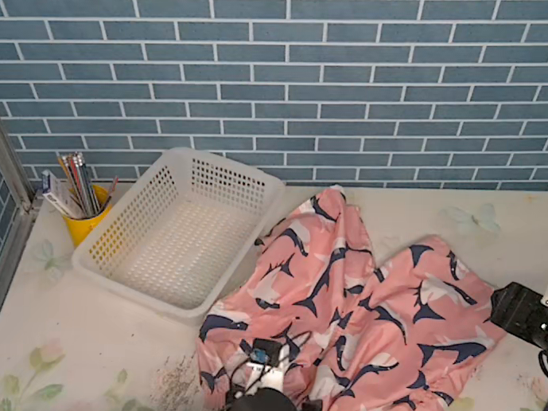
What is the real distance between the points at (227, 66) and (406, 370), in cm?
60.5
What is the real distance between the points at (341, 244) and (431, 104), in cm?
31.7
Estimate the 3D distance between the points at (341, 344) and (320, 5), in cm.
55.8
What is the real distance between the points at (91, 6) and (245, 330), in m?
0.587
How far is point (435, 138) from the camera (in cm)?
116.4
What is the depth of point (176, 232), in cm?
116.1
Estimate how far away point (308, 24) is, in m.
0.968
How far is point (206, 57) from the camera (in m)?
1.024
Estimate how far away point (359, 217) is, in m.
1.159
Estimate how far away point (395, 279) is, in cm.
107.1
